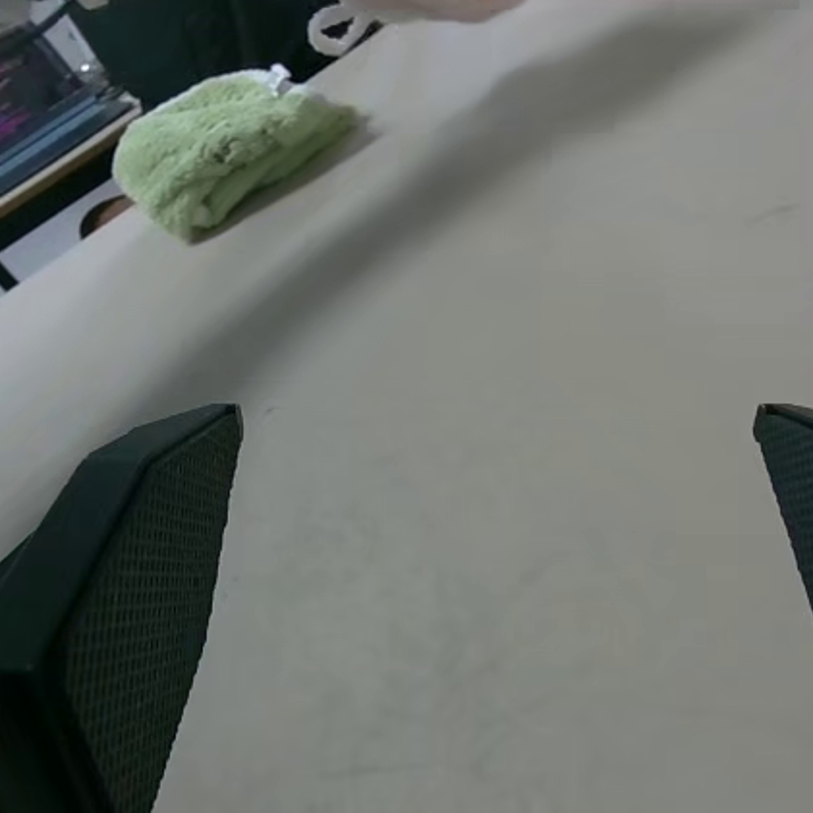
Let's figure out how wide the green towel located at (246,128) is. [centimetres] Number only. 13.3
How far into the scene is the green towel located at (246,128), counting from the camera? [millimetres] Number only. 481
